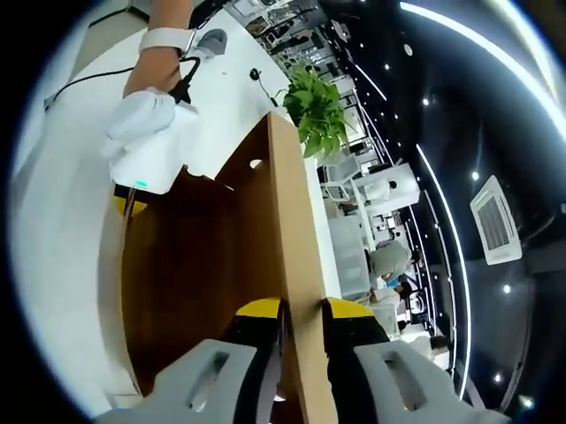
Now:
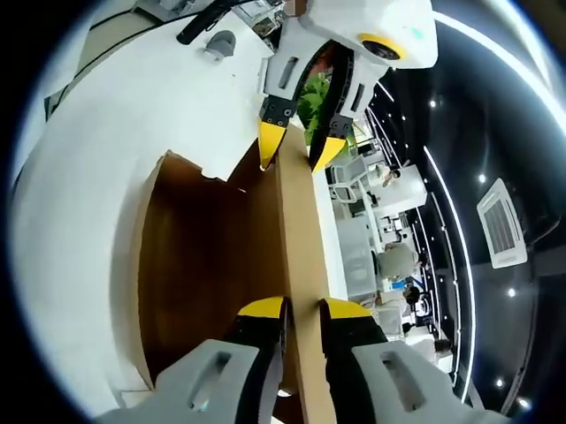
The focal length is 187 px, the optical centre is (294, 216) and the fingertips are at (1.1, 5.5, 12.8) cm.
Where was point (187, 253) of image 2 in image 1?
[174, 253]
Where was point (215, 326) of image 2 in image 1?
[204, 327]
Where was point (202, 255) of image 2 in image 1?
[189, 255]
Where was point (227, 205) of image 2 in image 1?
[215, 204]
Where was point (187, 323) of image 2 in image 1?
[176, 324]
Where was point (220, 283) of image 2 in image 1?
[208, 284]
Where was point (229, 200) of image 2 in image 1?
[217, 199]
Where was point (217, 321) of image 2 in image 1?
[206, 323]
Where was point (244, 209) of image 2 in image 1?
[233, 209]
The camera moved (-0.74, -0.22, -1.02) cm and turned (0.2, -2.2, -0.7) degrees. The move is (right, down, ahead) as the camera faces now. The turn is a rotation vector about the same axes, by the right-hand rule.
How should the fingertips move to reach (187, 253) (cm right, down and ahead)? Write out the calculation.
Match in image 1: (174, 253)
Lens distortion: too large to triangulate
Depth ≈ 26.8 cm
Right of the camera ≈ -17.6 cm
Down from the camera ≈ 6.3 cm
From the fingertips = (right, down, depth) - fingertips = (-17.6, 6.3, 26.8) - (1.1, 5.5, 12.8) = (-18.7, 0.8, 14.0) cm
Would closing now pinch that exact spot? no
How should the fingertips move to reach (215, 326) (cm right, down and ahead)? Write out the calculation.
Match in image 1: (204, 327)
Lens distortion: too large to triangulate
Depth ≈ 25.0 cm
Right of the camera ≈ -13.2 cm
Down from the camera ≈ 18.4 cm
From the fingertips = (right, down, depth) - fingertips = (-13.2, 18.4, 25.0) - (1.1, 5.5, 12.8) = (-14.3, 12.9, 12.2) cm
Would closing now pinch that exact spot? no
